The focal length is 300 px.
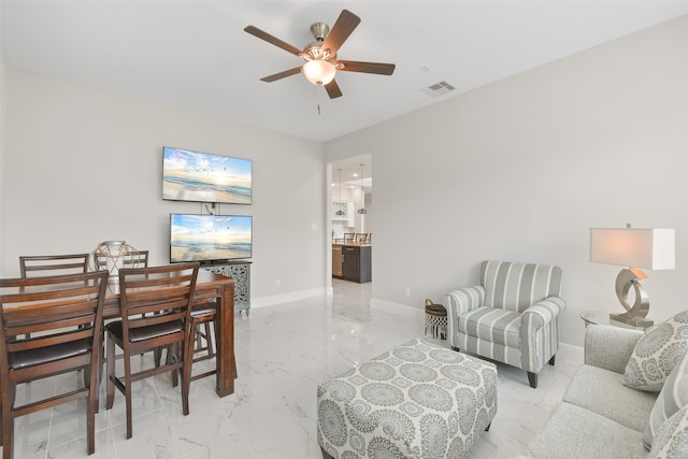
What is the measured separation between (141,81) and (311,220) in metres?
3.13

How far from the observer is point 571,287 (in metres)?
2.87

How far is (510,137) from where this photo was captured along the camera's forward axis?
3273 mm

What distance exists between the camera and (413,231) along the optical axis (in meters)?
4.24

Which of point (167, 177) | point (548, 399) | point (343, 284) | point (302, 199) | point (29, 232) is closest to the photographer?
point (548, 399)

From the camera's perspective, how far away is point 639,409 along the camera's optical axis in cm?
133

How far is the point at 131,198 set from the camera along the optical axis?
3.74 metres

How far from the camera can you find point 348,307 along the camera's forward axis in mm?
4805

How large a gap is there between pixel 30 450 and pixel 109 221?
2517 millimetres

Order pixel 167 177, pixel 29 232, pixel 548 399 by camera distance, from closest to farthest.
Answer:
pixel 548 399 → pixel 29 232 → pixel 167 177

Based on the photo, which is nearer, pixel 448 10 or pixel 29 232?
pixel 448 10

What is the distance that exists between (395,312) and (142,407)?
10.5 feet

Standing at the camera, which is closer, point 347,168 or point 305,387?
point 305,387

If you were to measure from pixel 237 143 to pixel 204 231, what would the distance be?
1454 mm

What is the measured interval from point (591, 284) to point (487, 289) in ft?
2.85

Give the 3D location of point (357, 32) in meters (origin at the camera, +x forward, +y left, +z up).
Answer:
(2.49, -0.11, 1.62)

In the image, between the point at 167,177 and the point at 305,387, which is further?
the point at 167,177

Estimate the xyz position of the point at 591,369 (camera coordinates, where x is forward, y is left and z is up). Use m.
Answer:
(1.70, -1.39, -0.79)

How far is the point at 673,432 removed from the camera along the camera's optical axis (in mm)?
787

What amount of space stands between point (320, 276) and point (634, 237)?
444 cm

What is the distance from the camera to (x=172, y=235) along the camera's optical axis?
153 inches

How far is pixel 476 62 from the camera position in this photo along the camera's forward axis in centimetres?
296

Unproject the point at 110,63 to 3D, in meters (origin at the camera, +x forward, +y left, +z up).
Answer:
(2.96, 2.29, 1.62)
